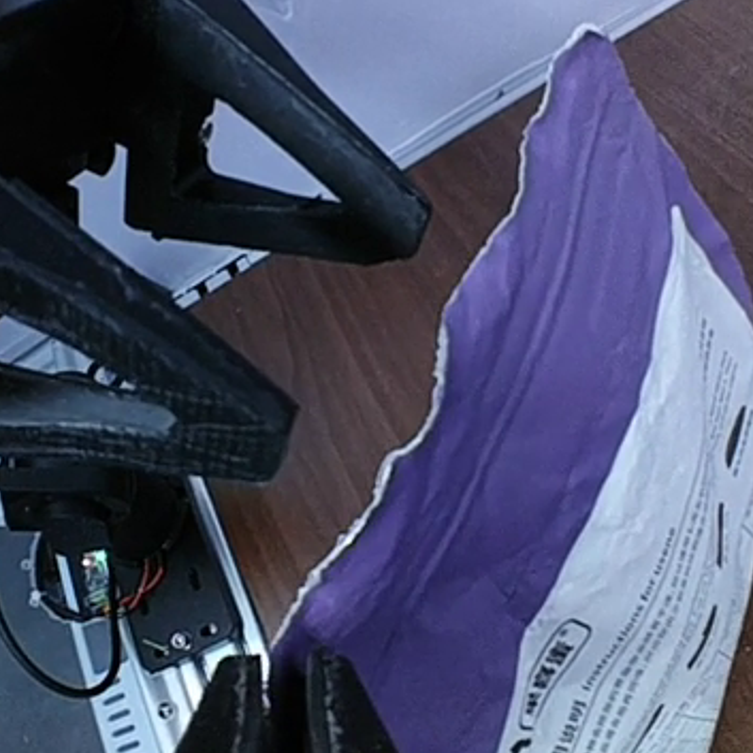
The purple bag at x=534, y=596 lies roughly 6cm from the fingertips.
